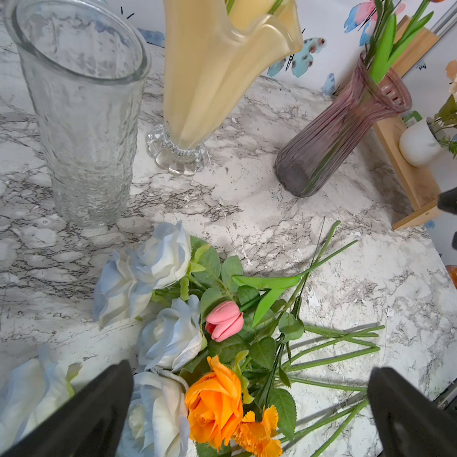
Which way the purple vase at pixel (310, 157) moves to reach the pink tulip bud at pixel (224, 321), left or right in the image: left.
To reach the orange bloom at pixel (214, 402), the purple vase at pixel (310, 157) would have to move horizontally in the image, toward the left.
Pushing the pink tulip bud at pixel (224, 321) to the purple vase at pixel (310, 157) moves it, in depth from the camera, farther
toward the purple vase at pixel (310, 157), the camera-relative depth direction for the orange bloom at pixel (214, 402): farther
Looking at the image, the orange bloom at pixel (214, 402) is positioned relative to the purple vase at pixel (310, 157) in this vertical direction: down.
